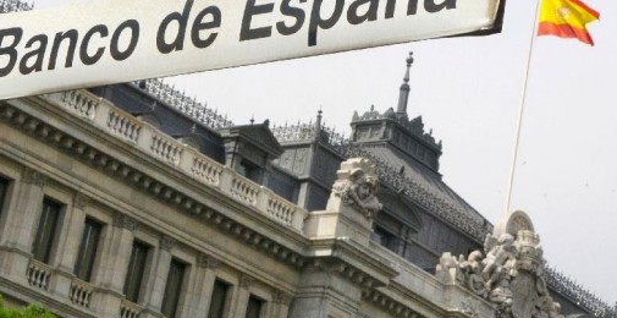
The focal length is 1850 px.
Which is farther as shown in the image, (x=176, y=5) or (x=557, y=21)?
(x=557, y=21)

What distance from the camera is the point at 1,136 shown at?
4239 centimetres

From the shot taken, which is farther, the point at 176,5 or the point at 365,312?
the point at 365,312

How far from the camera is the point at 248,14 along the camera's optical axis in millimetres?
6374

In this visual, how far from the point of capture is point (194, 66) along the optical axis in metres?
6.40

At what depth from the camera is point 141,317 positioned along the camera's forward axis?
151 ft

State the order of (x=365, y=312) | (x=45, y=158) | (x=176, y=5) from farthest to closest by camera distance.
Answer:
(x=365, y=312) > (x=45, y=158) > (x=176, y=5)

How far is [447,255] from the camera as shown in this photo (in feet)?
190

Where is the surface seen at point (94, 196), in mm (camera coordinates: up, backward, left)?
(-905, -44981, 5191)

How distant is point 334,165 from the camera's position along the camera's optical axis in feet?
187

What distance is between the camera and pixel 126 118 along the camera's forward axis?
150ft

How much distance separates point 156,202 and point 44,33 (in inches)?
1583

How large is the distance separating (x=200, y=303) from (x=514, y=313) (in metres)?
14.8

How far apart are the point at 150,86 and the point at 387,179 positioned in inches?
469

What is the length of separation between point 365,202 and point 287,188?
3272 millimetres

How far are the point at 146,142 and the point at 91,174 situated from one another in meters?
1.92

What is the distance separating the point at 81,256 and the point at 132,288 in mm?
2091

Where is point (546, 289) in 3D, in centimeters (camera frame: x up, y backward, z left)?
(-435, -6219, -797)

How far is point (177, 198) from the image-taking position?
47.0m

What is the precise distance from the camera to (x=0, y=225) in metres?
42.5

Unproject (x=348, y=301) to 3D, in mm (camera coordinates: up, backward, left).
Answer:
(-3947, -51478, -1118)

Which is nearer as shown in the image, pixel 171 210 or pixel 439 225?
pixel 171 210

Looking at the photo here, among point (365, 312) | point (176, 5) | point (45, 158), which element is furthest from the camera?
point (365, 312)
